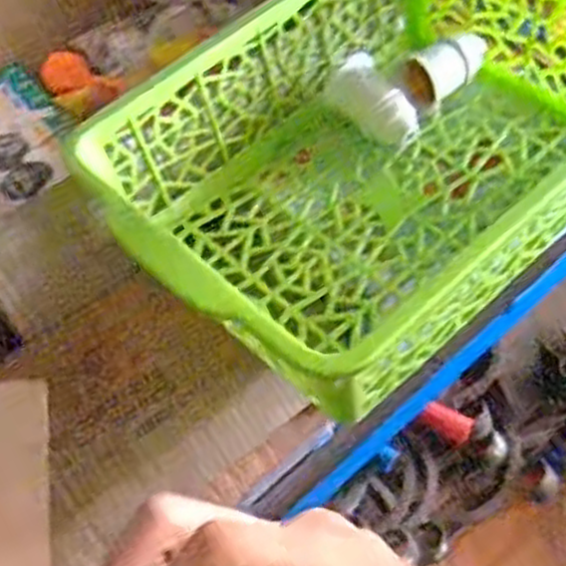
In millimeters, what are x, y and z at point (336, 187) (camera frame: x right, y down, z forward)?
(33, -59, 491)

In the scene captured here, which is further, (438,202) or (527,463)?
(527,463)

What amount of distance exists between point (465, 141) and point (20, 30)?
1.300 feet

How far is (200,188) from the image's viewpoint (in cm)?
50.3

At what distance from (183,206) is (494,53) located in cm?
22.6

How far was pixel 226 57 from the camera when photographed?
47.0 centimetres

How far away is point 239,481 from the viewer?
1.626ft

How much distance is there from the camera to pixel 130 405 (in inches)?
18.41

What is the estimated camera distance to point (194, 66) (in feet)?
1.513

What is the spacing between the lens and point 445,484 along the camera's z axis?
3.234 ft

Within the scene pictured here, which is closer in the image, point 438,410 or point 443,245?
point 443,245

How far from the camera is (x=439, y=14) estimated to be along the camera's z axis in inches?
20.96

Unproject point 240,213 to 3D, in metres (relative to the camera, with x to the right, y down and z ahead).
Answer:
(-0.026, -0.042, 0.489)

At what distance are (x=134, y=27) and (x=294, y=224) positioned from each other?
297 mm

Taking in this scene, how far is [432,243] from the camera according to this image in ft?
1.491

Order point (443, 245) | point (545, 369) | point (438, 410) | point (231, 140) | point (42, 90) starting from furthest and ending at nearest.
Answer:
point (545, 369) > point (438, 410) > point (42, 90) > point (231, 140) > point (443, 245)

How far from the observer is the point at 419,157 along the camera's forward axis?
19.49 inches

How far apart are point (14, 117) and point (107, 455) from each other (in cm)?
30.2

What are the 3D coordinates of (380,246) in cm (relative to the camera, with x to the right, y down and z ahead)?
(5.7, -2.1, 46.0)

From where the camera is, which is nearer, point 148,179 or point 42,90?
point 148,179

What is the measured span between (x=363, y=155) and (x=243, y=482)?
0.220 m

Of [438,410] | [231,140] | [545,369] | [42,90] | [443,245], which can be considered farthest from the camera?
[545,369]

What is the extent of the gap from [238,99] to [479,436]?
25.97 inches
